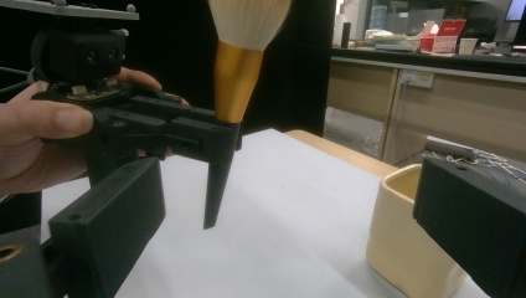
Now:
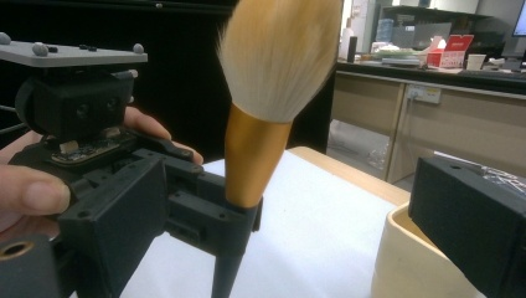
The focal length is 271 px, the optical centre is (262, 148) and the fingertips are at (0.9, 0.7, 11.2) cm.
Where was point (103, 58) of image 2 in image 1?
[105, 13]
